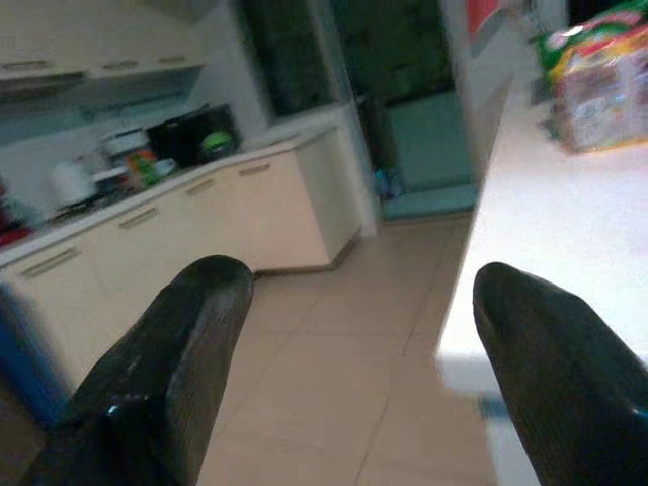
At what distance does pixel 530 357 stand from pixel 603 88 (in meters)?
0.581

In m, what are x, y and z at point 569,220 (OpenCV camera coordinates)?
(0.232, -0.021, 0.396)

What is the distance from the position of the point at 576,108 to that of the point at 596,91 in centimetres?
2.8

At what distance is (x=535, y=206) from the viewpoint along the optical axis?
44.9 centimetres

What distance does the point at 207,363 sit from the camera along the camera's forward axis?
2.91 inches

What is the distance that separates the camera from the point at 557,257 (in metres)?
0.339

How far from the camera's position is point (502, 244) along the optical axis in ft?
1.278

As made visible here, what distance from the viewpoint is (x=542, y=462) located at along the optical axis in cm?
7.5

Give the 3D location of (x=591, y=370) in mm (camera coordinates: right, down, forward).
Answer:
(40, 19, 62)

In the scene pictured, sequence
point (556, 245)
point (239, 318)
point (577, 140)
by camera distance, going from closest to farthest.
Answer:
point (239, 318), point (556, 245), point (577, 140)

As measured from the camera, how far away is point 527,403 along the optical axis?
7.9 cm

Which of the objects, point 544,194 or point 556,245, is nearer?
point 556,245

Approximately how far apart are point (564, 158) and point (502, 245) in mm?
267

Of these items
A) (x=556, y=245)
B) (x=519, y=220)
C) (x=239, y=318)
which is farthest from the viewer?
(x=519, y=220)

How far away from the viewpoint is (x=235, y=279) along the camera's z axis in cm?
9.3

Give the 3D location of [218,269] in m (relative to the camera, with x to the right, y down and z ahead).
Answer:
(-0.023, 0.006, 0.089)

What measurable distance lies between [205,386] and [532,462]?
0.063 m

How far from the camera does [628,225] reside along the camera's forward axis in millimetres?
356

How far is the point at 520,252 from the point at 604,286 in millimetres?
84

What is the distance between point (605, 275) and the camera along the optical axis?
29.8 centimetres
